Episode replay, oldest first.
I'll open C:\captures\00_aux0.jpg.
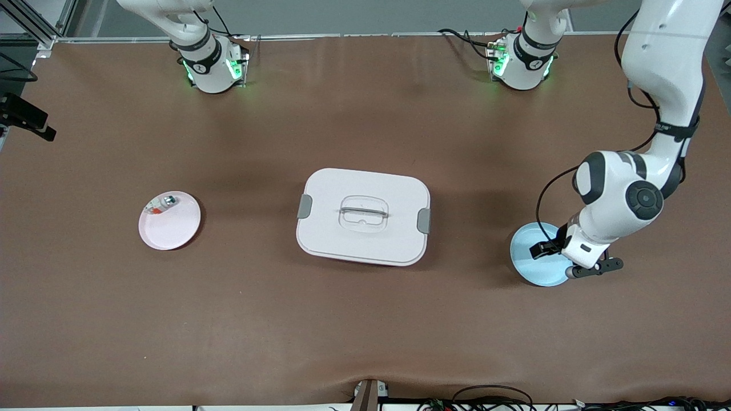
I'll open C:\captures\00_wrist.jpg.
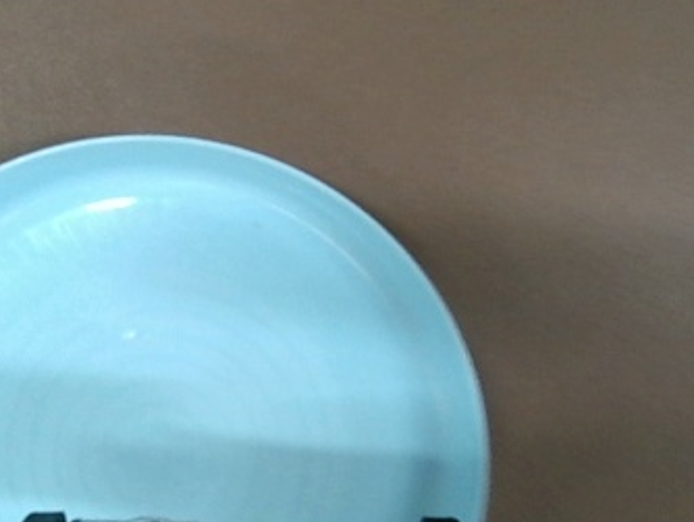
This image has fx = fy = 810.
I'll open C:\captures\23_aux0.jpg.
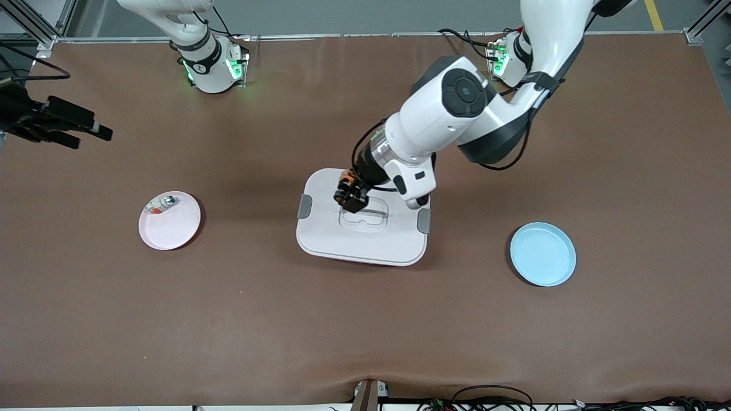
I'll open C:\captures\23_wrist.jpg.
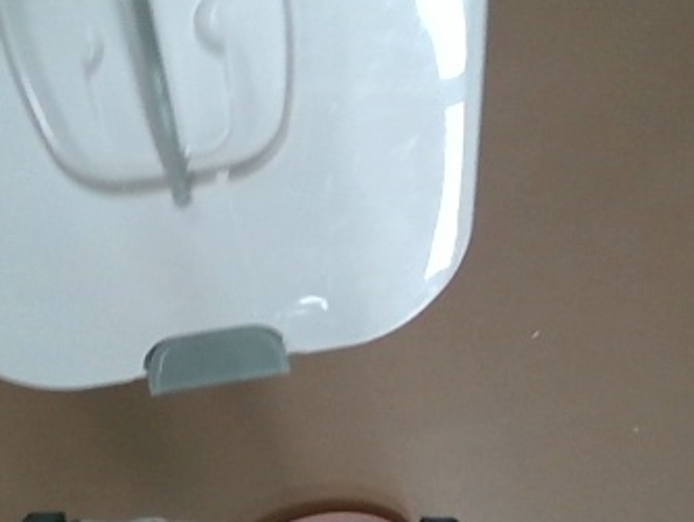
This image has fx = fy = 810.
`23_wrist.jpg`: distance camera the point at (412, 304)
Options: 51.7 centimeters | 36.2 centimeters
36.2 centimeters
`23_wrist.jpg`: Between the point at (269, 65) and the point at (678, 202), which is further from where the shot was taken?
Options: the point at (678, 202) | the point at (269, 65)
the point at (678, 202)
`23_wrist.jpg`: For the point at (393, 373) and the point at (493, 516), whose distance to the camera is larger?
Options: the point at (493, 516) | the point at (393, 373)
the point at (493, 516)
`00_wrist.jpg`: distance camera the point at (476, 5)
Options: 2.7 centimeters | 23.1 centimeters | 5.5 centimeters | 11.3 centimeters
23.1 centimeters
